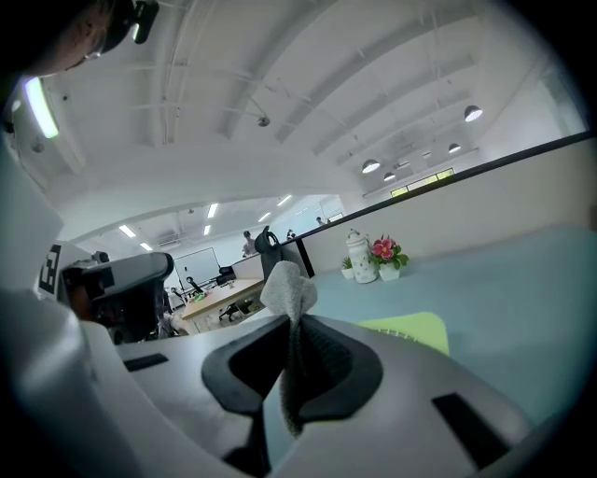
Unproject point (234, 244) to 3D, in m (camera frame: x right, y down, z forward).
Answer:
(-2.490, 0.028, 5.178)

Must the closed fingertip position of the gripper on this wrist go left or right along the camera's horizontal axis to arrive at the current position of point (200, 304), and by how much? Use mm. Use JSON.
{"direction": "left", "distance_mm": 886}

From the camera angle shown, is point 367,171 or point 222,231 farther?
point 222,231

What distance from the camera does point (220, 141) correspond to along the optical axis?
2254 millimetres

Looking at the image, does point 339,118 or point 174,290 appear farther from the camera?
point 174,290

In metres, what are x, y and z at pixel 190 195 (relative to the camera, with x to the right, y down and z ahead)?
(-1.719, -0.761, 1.859)

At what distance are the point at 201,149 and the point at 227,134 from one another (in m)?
0.677

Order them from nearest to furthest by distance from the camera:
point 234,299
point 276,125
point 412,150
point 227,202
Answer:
point 234,299, point 227,202, point 276,125, point 412,150

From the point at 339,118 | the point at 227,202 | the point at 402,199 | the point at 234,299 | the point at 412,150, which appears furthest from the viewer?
the point at 412,150

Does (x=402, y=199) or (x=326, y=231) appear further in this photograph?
(x=326, y=231)

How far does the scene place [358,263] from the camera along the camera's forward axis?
0.453 meters

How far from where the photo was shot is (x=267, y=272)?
1085 mm

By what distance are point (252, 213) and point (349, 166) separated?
4243 millimetres

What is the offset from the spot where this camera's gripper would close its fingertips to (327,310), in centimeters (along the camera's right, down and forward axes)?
(9.3, 14.6, 28.5)

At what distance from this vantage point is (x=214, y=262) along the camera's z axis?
146.51 inches

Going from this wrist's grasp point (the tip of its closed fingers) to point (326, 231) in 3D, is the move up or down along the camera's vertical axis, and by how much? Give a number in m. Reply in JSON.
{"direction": "up", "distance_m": 0.119}

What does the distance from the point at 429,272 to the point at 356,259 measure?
235 mm

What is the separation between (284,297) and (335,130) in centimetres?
477.3

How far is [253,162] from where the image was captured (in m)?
2.675

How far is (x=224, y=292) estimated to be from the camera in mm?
1300

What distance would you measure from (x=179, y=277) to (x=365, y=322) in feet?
14.350

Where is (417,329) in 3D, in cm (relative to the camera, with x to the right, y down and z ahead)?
(10.4, 7.6, 9.1)

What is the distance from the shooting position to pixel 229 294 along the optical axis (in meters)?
1.137

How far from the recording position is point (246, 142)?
2.639 m

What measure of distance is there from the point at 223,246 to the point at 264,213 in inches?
79.64

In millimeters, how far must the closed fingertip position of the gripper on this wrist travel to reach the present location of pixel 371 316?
275

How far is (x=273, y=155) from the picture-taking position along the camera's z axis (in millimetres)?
3077
